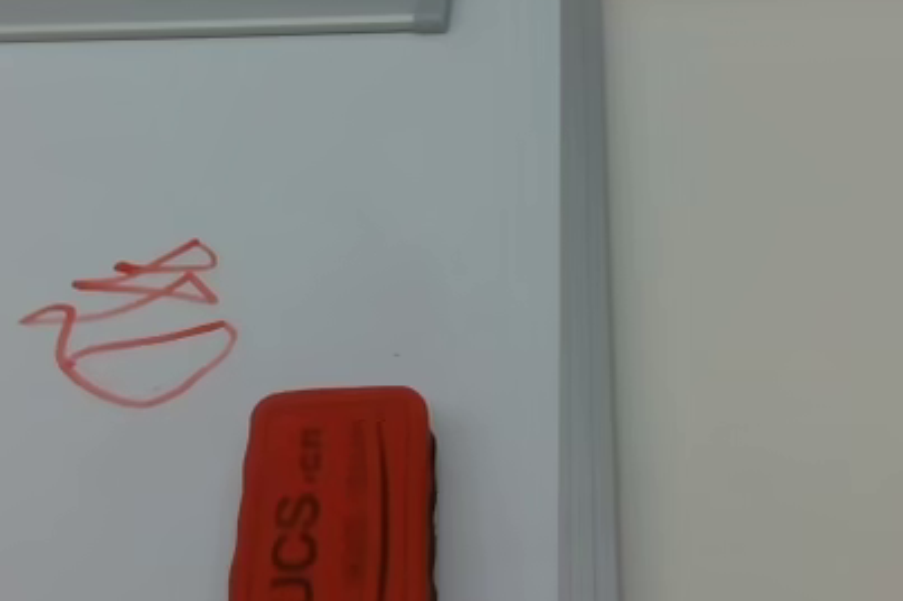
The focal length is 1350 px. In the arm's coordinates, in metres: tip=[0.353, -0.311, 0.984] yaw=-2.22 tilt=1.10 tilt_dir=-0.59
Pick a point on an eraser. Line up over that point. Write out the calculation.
Eraser: at (321, 552)
Where the gripper would land: below the image
Gap right in the image ≈ -0.061 m
Gap up in the image ≈ 0.117 m
Image right, in the arm's axes = (cos(yaw), sin(yaw)) = (cos(-2.22), sin(-2.22)) = (-0.605, -0.797)
Image up, in the arm's axes = (-sin(yaw), cos(yaw)) = (0.797, -0.605)
Move = gap right × image right + gap up × image up = -0.061 × (-0.605, -0.797) + 0.117 × (0.797, -0.605) = (0.130, -0.022) m
Goal = tip + move = (0.353, -0.311) + (0.130, -0.022) = (0.483, -0.333) m
Distance to move = √(0.130² + (-0.022)²) = 0.132 m
Lined up to begin with (within 0.02 m)? 0.132 ≥ 0.02, so no
